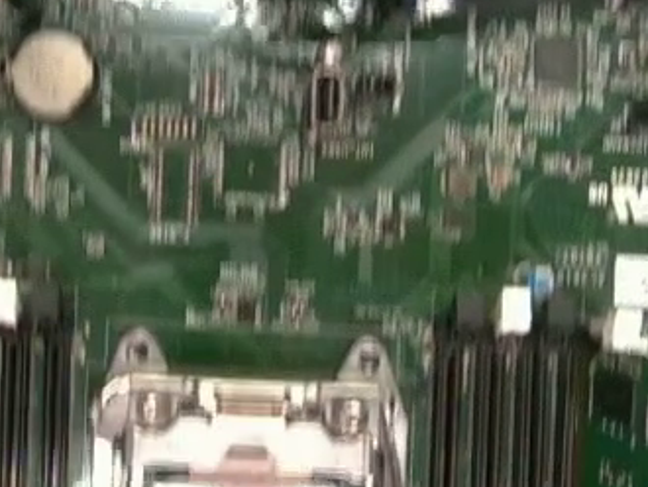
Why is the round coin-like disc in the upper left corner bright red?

The round disc isn't red; it's a pale, silvery beige.

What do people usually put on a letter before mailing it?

A postage stamp

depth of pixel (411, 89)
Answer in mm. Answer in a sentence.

The distance from the camera to pixel (411, 89) is 195mm.

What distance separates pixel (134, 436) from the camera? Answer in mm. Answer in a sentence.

The range from the camera to pixel (134, 436) is 180mm.

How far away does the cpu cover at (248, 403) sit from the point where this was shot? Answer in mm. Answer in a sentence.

The estimated depth of the cpu cover at (248, 403) from the camera is 184mm.

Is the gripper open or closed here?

Can't tell; no gripper is visible.

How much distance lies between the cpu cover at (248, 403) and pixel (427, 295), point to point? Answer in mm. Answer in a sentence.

A straight line from the cpu cover at (248, 403) to pixel (427, 295) would be 51mm long.

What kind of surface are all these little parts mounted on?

A green circuit board

